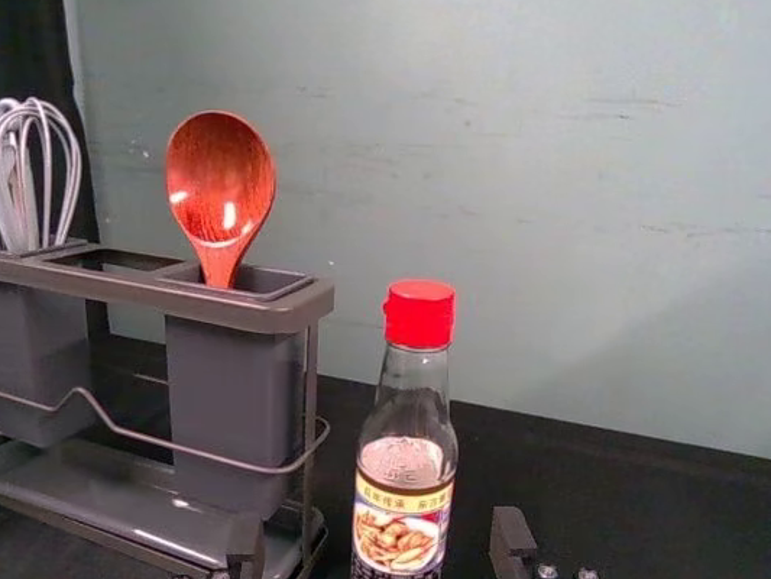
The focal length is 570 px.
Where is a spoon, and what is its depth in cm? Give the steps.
Pixel: (219, 161)
Edge pixels: (168, 199), (272, 199)
Span in pixels = 272 - 168 = 104 px
True span ≈ 5.6 cm
Distance = focal length × true span / span in pixels = 570 × 5.6 / 104 = 30.7 cm
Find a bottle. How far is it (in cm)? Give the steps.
Pixel: (408, 448)
Edge pixels: (359, 450), (456, 458)
Span in pixels = √((456 - 359)² + (458 - 450)²) = 97 px
True span ≈ 4.3 cm
Distance = focal length × true span / span in pixels = 570 × 4.3 / 97 = 25.3 cm
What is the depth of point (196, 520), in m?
0.323
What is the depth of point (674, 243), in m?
0.699
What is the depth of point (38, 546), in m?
0.318
